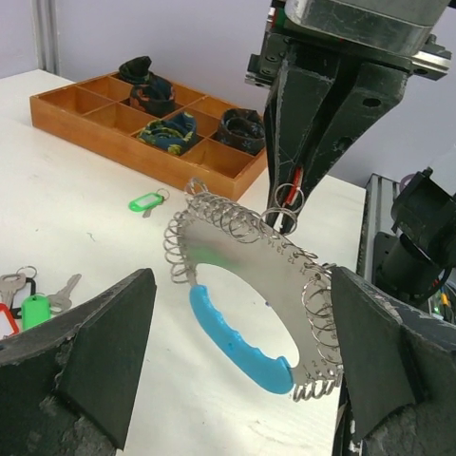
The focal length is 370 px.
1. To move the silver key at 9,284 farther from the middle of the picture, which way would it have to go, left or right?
Left.
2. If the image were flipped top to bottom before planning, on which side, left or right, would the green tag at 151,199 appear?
Left.
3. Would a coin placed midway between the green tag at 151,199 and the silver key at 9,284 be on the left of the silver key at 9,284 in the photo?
No.
